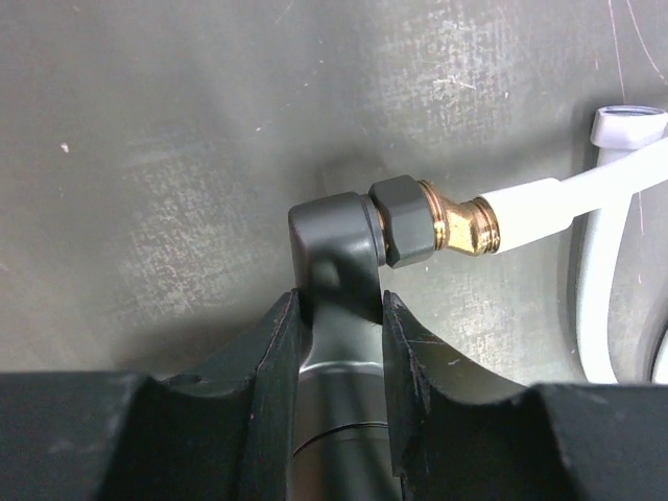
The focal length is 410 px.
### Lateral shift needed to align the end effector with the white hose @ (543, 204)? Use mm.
68 millimetres right, approximately.

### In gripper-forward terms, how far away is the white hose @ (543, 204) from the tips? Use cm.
About 2 centimetres along the axis.

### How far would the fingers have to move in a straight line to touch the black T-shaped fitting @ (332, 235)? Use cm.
I estimate 3 centimetres.

